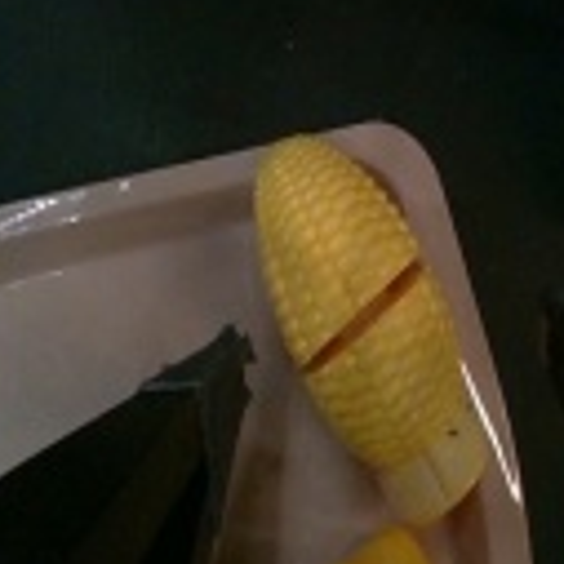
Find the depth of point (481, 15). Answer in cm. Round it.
~23 centimeters
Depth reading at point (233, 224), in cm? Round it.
~20 centimeters
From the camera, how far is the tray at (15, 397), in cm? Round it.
~19 centimeters
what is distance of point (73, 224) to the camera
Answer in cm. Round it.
~19 centimeters
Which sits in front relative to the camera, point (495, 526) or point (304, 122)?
point (495, 526)
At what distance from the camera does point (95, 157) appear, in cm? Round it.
~21 centimeters
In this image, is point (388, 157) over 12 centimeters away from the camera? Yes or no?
yes
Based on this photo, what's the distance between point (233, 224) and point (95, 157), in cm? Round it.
~4 centimeters
